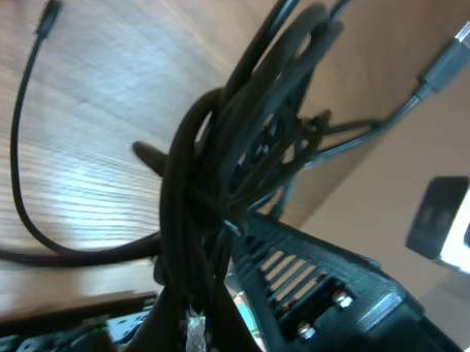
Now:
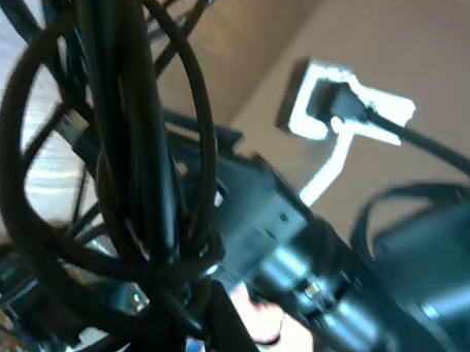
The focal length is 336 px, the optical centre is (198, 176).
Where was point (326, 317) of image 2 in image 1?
out of view
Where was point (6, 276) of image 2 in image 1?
[76, 342]
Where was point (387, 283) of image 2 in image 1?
out of view
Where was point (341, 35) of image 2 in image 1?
[440, 140]
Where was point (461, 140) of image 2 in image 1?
out of view
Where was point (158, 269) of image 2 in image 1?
on the gripper
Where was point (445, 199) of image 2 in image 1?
moved
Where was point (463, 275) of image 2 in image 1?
out of view
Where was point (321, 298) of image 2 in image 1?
out of view
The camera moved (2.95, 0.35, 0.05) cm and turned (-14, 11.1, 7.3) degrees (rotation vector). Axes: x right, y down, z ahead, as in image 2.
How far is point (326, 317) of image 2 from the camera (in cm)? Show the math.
In image 1: out of view, so can't triangulate
Estimated depth ≈ 18.4 cm
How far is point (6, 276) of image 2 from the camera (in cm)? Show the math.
In image 1: (76, 342)
Lens distortion: small
Corrected for the turn = (76, 342) rotated by (14, -11.1, -7.3) degrees = (29, 276)
Disparity in x = 29 − 6 = 23 px
Pixels from centre = 29 − 198 = -169 px
Depth = (focal length × move right − pixels from centre × move ahead) / disparity = (336 × 2.95 − (-169) × 0.05) / 23 = (991.2 − (-8.45)) / 23 = 999.65 / 23 = 43.5 cm
